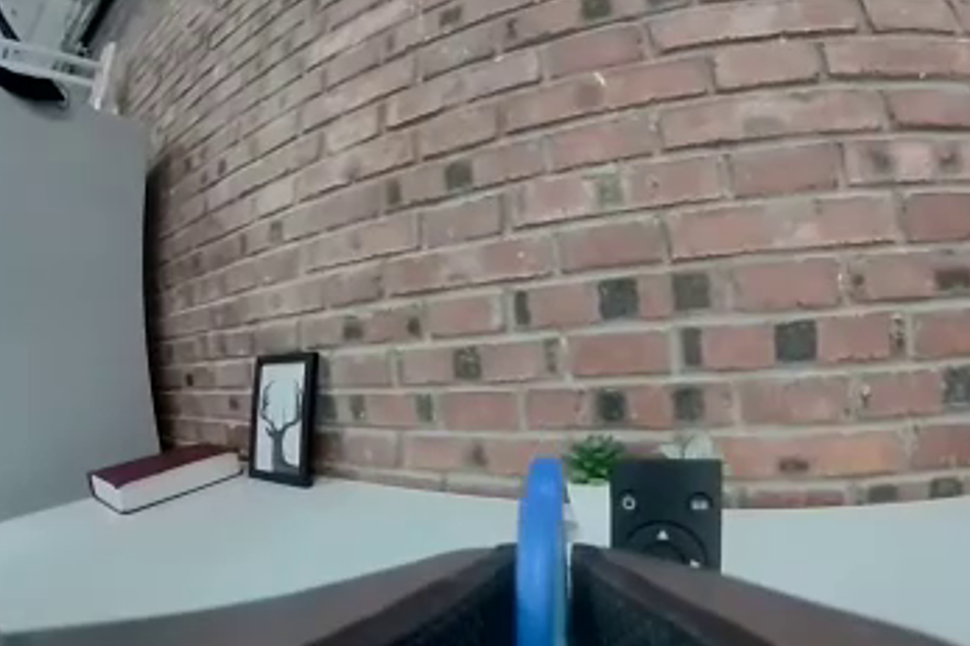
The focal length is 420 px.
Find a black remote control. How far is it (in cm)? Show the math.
Position in the image: (669, 515)
Opposite edges: (610, 513), (722, 513)
Size in pixels = 722 - 610 = 112 px
Physical size ≈ 4.1 cm
Depth = focal length · physical size / size in pixels = 420 · 4.1 / 112 = 15.4 cm
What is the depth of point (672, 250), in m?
0.426
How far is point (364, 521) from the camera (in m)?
0.456
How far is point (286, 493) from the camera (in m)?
0.541
